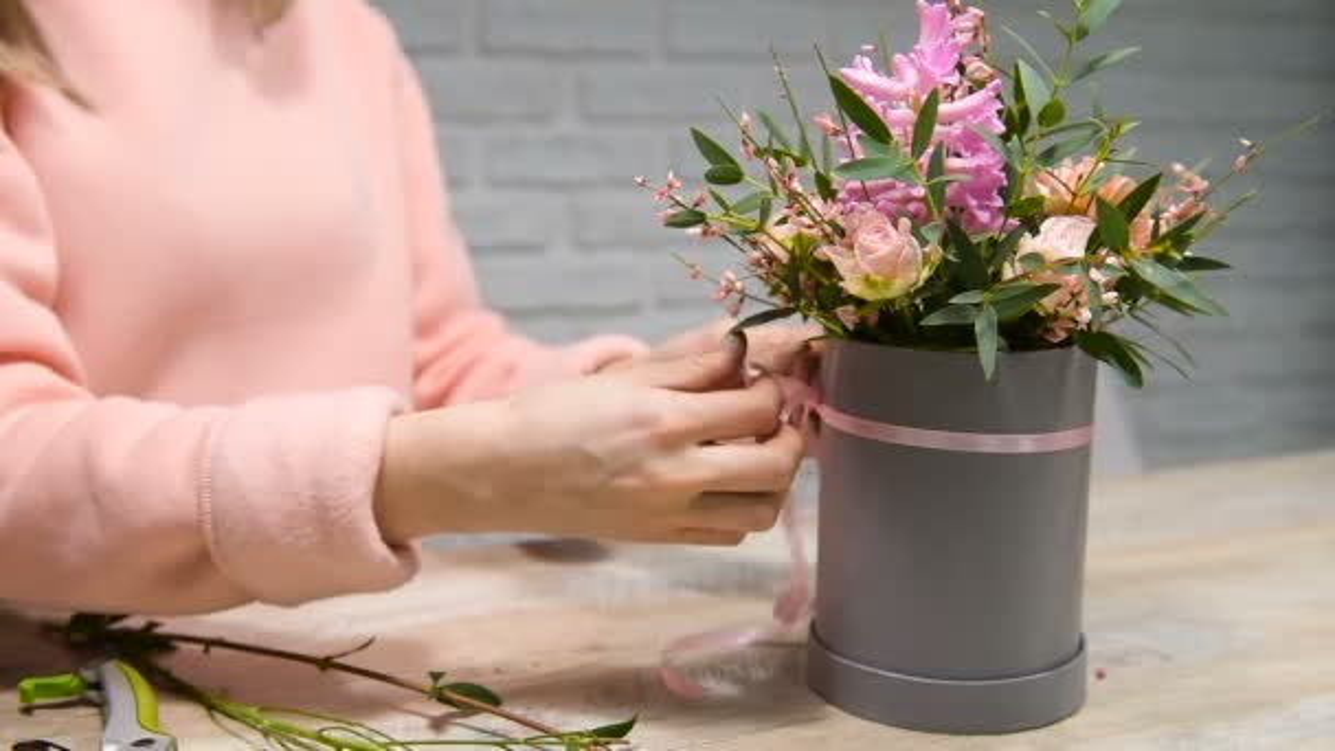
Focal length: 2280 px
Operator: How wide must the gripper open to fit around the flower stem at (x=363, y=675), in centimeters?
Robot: Around 0.4 cm
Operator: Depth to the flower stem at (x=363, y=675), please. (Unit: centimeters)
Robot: Around 111.3 cm
